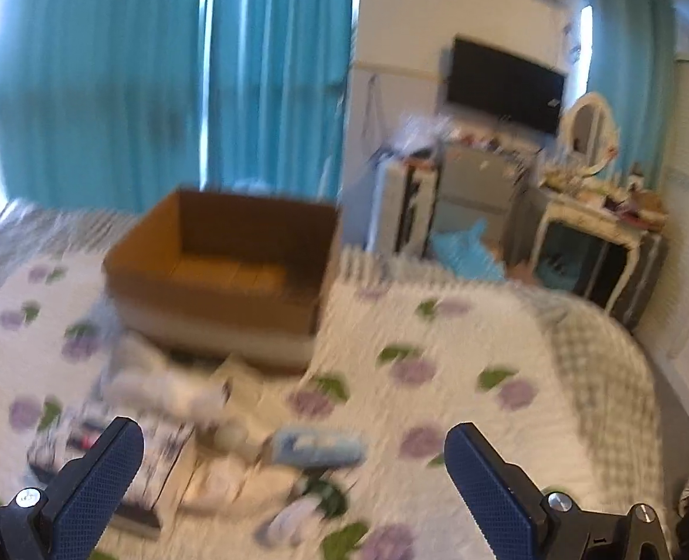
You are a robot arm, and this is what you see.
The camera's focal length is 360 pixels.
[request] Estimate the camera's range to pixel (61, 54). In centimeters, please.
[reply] 84.0 centimeters.
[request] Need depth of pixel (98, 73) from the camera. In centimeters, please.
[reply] 107.7 centimeters.
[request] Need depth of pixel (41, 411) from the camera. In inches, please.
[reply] 9.8 inches.
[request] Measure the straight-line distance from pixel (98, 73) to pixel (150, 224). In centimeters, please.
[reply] 133.3 centimeters.
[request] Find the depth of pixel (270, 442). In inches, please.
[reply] 11.3 inches.
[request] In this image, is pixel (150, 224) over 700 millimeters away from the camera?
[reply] No.
